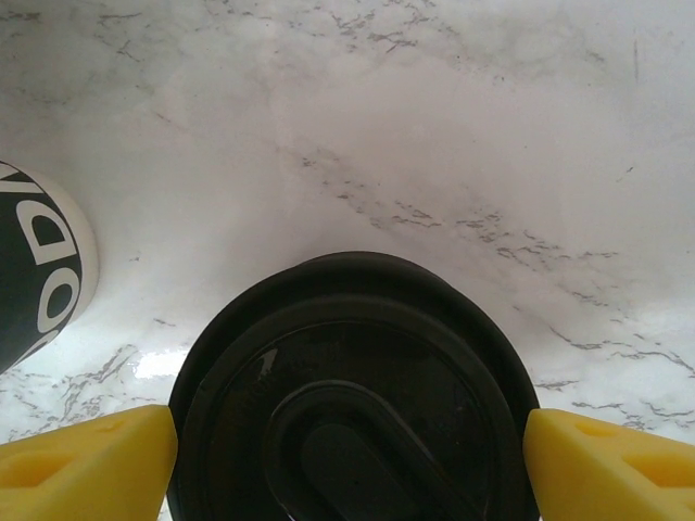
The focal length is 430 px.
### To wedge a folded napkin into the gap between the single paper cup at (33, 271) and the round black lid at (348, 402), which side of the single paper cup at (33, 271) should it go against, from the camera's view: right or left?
right

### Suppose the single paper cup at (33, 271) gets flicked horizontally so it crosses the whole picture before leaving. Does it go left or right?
right

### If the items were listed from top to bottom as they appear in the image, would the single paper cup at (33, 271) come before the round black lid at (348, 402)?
yes

